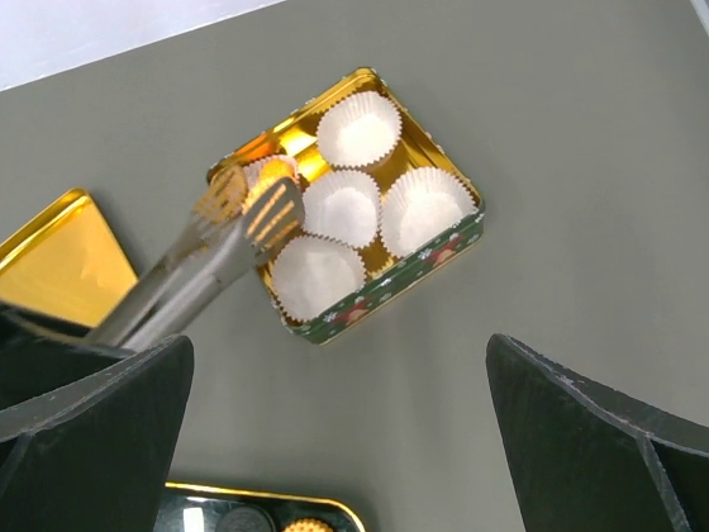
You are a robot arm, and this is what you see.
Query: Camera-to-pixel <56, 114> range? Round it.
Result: Pixel <56, 114> appears at a camera distance of 0.56 m.
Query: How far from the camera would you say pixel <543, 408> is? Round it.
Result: Seen from the camera, pixel <543, 408> lies at a depth of 0.11 m.
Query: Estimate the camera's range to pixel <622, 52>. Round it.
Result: The distance between the lens and pixel <622, 52> is 0.41 m.
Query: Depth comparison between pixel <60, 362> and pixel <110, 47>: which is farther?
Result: Comparing how far pixel <60, 362> and pixel <110, 47> are from the camera, the farther is pixel <110, 47>.
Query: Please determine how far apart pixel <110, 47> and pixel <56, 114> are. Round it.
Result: The direct distance between pixel <110, 47> and pixel <56, 114> works out to 0.10 m.
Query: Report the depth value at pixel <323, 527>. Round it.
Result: Pixel <323, 527> appears at a camera distance of 0.33 m.
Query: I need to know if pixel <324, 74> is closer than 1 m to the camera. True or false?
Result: True
